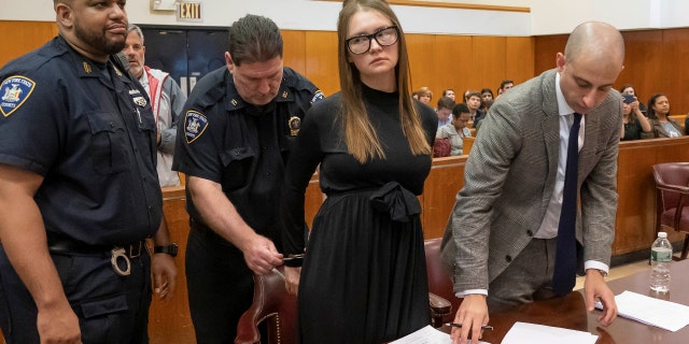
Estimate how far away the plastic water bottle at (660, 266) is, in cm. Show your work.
Edges: (663, 231), (658, 293)
True span ≈ 20.4 cm
Apparent span = √((663 - 658)² + (293 - 231)²) = 62 px
Focal length ≈ 670 px
Depth = focal length · true span / apparent span = 670 · 20.4 / 62 = 220.5 cm
